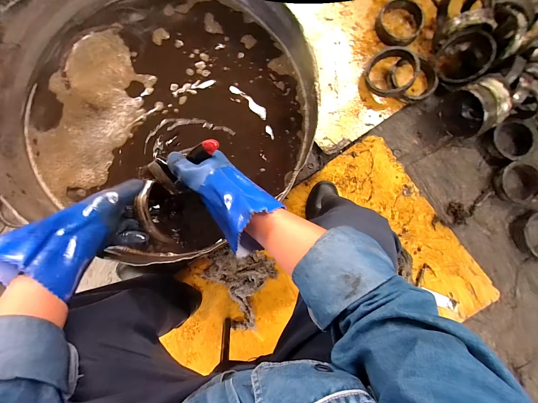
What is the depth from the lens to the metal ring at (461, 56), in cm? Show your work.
Edges: (434, 56), (495, 56)
Real span parallel to the image plane ~ 18.8 cm
Apparent span = 495 - 434 = 61 px
Focal length ~ 240 px
Distance = focal length * real span / apparent span = 240 * 18.8 / 61 = 74.0 cm
